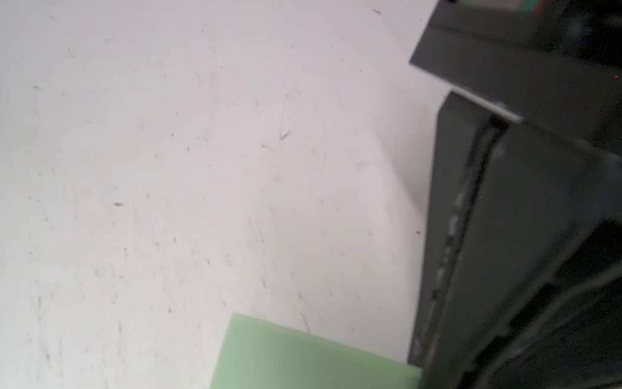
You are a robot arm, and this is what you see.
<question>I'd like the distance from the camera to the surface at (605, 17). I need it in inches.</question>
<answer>3.2 in.</answer>
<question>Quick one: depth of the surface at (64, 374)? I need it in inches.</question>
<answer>3.6 in.</answer>
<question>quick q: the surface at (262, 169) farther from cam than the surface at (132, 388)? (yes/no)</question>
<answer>Yes.</answer>
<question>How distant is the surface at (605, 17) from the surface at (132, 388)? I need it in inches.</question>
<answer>4.8 in.</answer>
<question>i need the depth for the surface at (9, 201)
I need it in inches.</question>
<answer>4.5 in.</answer>
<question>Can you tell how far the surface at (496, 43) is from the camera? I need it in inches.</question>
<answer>3.7 in.</answer>
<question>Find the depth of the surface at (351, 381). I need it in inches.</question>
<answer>4.3 in.</answer>
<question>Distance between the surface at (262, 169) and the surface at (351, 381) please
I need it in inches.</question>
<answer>3.0 in.</answer>
